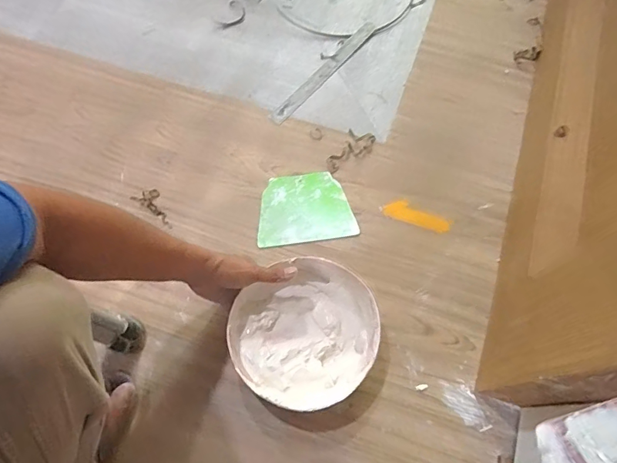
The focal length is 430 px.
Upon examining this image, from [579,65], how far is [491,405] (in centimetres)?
55.8

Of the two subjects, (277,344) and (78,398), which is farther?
(277,344)

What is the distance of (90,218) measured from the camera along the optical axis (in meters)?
0.42

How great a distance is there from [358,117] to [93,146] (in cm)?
49.6

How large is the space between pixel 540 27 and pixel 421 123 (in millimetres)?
359

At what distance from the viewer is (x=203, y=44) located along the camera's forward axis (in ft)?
2.94

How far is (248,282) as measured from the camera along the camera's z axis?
23.36 inches

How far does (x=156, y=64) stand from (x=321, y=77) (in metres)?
0.35

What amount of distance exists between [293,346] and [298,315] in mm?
46

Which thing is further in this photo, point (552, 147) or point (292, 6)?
point (292, 6)

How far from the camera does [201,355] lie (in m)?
0.65

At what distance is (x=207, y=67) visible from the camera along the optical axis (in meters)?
0.87

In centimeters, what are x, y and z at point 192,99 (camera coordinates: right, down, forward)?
(-22.5, -25.6, 84.0)

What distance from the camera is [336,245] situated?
722 mm

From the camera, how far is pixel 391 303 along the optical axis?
0.68 m

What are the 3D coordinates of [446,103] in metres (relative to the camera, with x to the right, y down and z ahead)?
(0.267, -0.247, 0.836)

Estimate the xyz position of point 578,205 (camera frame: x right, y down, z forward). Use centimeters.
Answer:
(35.3, -3.4, 56.7)

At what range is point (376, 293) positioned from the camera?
0.69 m

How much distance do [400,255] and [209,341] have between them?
33.0cm

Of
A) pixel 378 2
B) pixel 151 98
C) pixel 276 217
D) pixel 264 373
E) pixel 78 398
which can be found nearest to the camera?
pixel 78 398

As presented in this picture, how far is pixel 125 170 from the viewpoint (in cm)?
77.2

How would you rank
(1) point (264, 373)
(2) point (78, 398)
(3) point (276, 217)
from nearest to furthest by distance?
(2) point (78, 398) < (1) point (264, 373) < (3) point (276, 217)

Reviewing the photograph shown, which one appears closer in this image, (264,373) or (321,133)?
(264,373)
